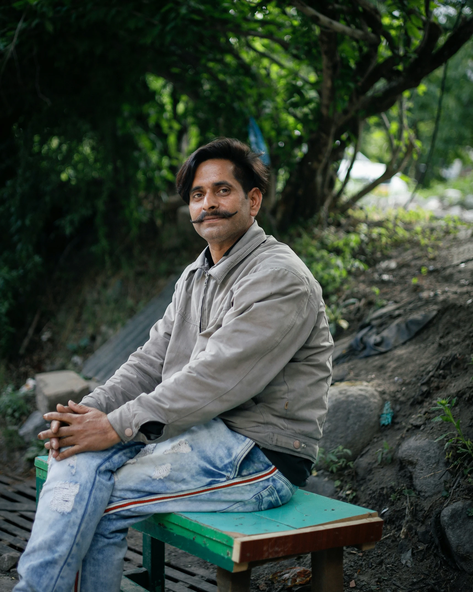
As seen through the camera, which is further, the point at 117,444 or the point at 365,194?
the point at 365,194

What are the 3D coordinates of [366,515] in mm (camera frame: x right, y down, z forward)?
(479, 805, 2035)

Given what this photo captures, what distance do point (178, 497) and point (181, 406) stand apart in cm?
33

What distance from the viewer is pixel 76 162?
20.6 feet

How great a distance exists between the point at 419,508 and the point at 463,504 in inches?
11.0

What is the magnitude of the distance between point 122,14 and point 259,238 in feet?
11.9

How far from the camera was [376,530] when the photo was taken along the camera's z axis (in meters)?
2.03

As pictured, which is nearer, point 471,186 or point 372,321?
point 372,321

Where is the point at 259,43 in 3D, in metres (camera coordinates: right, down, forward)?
(0.25, -2.70, 5.91)

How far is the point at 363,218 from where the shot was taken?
249 inches

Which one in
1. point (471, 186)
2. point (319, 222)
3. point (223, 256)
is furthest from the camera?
point (471, 186)

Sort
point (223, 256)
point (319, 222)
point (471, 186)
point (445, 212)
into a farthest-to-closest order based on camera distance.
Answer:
point (471, 186) > point (445, 212) > point (319, 222) > point (223, 256)

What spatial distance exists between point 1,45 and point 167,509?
15.7 feet

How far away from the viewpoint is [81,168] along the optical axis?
20.6 feet

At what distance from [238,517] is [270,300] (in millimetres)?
778

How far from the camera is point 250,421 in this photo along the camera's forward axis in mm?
2068

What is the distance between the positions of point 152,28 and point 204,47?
54 cm

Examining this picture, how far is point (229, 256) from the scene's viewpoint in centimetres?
236

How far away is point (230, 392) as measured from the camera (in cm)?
197

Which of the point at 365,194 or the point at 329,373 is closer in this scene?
the point at 329,373

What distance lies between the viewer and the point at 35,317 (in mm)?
6605

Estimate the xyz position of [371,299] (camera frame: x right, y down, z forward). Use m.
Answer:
(1.14, 0.03, 4.68)

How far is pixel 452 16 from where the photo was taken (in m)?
5.77
